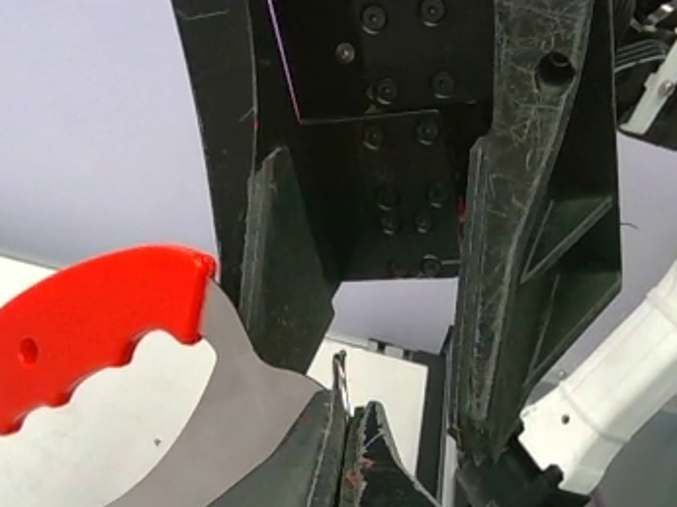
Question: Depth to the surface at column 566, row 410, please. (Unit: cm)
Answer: 52.0

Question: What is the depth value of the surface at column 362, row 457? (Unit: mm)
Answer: 107

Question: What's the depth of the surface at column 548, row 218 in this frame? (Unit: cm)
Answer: 16.5

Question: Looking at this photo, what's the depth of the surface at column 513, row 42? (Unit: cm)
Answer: 15.5

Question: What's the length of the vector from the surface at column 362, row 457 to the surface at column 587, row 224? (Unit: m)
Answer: 0.083

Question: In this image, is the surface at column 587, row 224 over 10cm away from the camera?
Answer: yes

